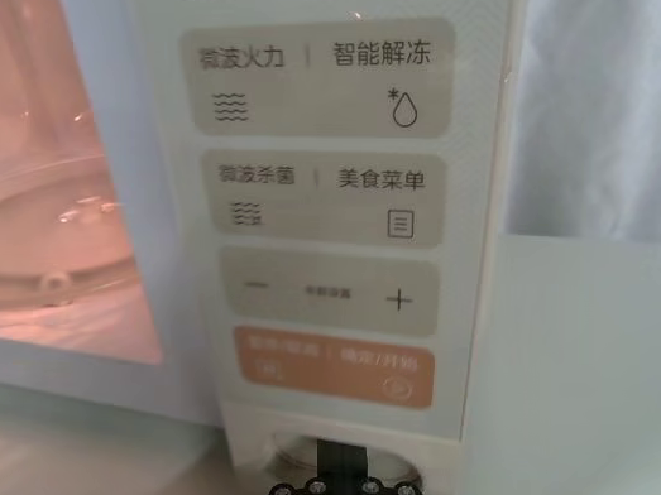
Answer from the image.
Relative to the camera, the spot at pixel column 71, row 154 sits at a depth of four hundred seventy-nine millimetres.
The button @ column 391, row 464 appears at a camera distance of one hundred sixty-five millimetres.
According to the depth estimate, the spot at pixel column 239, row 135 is one hundred sixteen millimetres from the camera.
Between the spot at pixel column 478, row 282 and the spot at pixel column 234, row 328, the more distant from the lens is the spot at pixel column 234, row 328.
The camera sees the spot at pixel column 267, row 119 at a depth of one hundred twelve millimetres.
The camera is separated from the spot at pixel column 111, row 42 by one hundred thirteen millimetres.
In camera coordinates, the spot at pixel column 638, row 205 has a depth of four hundred thirty-seven millimetres.
